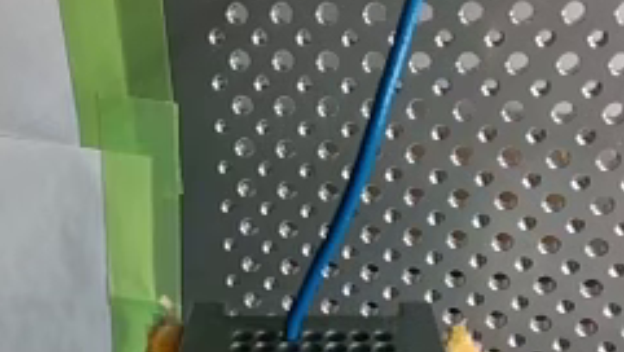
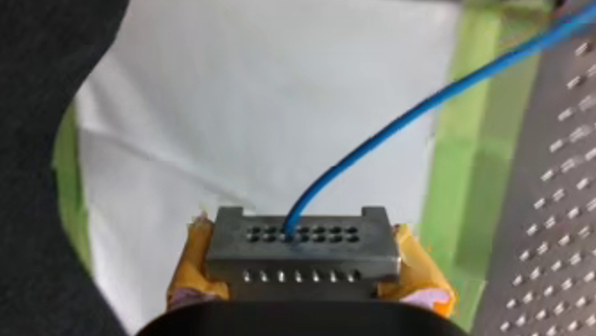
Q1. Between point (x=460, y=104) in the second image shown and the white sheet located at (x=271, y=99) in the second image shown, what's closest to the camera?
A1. point (x=460, y=104) in the second image shown

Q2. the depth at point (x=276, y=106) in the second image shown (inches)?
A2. 17.0 in

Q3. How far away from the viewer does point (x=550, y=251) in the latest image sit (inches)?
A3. 13.9 in

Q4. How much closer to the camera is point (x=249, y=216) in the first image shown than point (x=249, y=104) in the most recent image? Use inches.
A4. 2.7 in

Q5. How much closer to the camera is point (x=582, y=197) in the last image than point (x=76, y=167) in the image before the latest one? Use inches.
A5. 2.2 in

